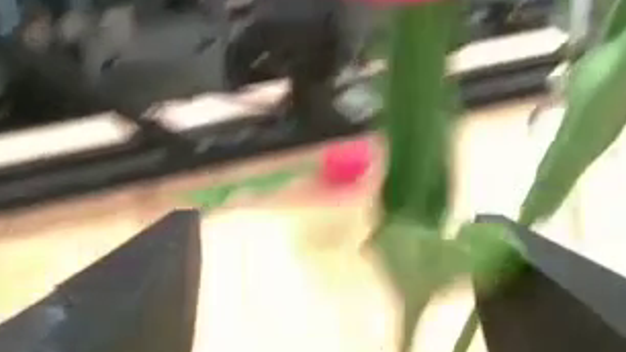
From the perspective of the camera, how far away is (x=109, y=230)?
560mm

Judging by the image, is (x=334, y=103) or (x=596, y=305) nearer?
(x=596, y=305)

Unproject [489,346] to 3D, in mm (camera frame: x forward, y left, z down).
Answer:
(101, -26, 25)

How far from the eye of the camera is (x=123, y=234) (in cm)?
55.2

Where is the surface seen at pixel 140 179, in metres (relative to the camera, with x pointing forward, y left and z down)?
(0.624, 0.165, 0.002)

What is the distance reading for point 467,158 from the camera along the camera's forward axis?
612 millimetres

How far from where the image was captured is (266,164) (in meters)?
0.639

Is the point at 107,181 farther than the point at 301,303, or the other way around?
the point at 107,181

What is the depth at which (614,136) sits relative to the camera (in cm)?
19.5

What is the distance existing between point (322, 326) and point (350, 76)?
1.001 feet

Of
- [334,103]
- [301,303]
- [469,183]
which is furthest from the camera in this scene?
[334,103]

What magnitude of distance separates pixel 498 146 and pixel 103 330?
59.5 cm

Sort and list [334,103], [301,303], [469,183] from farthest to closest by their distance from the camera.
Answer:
[334,103], [469,183], [301,303]

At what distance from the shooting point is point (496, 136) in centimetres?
64.8

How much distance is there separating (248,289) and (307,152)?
0.210 meters

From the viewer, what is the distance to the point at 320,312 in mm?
450

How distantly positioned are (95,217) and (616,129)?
0.479 meters

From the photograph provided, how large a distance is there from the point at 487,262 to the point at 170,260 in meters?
0.047

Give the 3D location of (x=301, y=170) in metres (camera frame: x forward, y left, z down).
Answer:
(0.621, 0.011, -0.006)

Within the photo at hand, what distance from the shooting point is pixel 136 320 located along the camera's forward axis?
0.230 feet

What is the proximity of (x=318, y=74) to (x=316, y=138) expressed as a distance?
65mm

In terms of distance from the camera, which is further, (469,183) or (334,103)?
(334,103)

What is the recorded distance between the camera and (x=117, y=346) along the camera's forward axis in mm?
65
